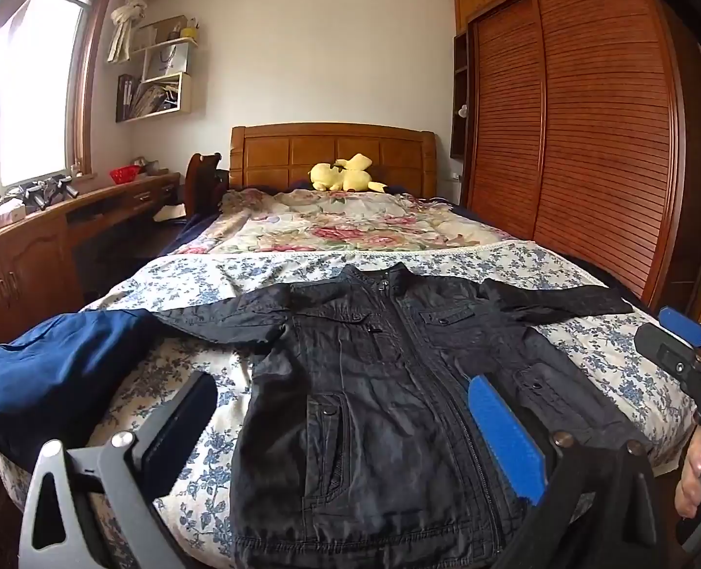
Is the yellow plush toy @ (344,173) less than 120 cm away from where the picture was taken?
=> No
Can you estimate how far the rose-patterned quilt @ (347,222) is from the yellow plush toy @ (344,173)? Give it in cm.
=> 58.5 cm
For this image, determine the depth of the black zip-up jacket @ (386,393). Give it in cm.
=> 37.7 cm
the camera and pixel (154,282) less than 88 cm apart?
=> Yes
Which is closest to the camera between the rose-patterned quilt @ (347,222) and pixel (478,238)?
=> Pixel (478,238)
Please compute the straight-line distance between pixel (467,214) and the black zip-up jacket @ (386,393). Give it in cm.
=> 146.0 cm
